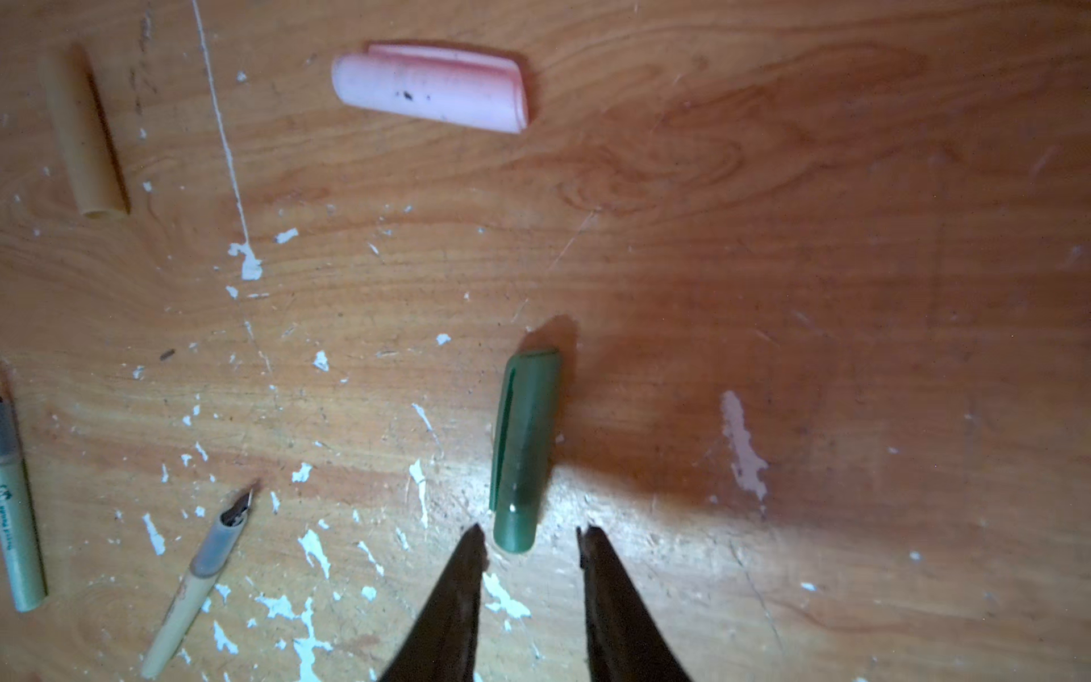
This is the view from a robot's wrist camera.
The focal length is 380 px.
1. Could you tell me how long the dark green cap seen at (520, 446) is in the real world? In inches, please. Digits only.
2.2
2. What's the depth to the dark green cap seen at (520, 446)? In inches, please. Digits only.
4.3
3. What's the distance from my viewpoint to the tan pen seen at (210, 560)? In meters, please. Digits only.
0.156
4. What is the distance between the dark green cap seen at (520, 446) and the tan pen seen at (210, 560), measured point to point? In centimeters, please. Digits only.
14.9
